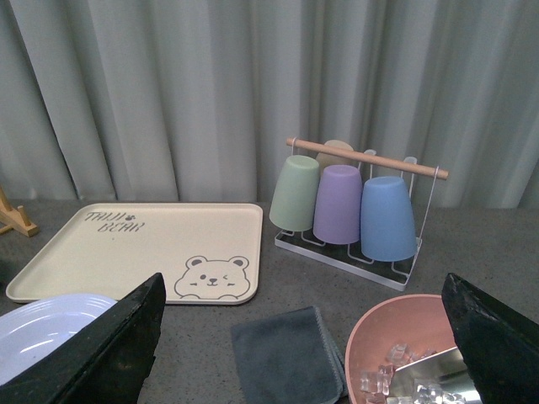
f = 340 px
Lateral shift needed to align the end effector with the pink bowl at pixel [397, 324]? No need to be exact. 0.13 meters to the right
depth of the pink bowl at pixel [397, 324]
No need to be exact. approx. 0.37 meters
In the wrist-mounted camera's frame, is an up or a down shift needed to point at the pink bowl at pixel [397, 324]? down
